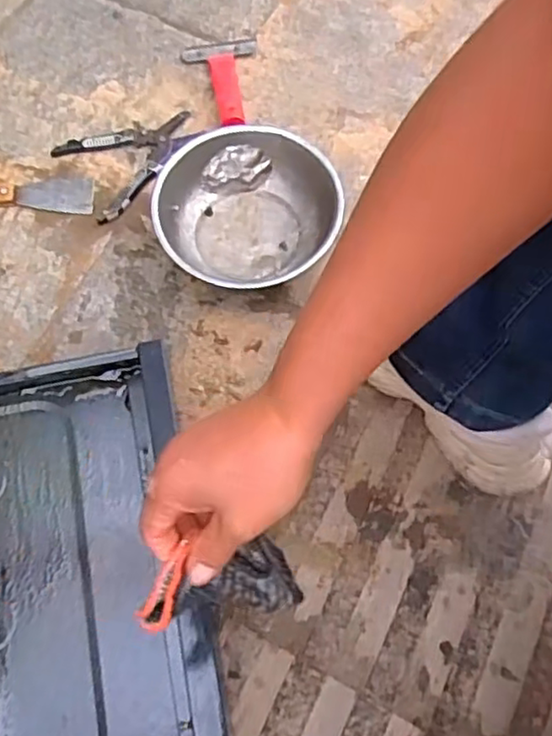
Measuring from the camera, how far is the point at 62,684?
582mm

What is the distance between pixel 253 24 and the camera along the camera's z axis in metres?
0.873

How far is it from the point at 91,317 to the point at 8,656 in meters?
0.329

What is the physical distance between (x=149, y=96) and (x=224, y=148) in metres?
0.166

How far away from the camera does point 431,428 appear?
670mm

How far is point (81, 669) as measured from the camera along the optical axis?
586 mm

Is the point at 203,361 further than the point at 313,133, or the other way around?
the point at 313,133

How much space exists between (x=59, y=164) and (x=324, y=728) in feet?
2.155

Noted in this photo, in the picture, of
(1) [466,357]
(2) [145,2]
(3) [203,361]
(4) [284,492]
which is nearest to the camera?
(4) [284,492]

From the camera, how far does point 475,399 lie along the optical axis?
0.559 meters

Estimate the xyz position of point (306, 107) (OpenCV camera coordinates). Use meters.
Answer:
(0.038, -0.332, 0.820)

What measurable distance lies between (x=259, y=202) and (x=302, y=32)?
284mm

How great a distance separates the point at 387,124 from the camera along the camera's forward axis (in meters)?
0.807

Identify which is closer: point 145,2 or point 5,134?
point 5,134

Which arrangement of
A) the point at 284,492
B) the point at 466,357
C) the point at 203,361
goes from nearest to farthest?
the point at 284,492
the point at 466,357
the point at 203,361

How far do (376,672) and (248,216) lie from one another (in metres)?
0.480

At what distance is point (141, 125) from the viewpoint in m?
0.806

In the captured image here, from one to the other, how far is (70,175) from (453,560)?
1.958 feet

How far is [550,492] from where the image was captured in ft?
2.165

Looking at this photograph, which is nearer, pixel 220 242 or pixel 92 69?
pixel 220 242

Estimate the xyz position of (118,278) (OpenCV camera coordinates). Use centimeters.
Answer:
(-17.6, -10.1, 72.8)

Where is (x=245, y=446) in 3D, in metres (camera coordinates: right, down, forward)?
(-0.015, 0.037, 0.323)

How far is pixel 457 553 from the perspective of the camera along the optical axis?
634mm
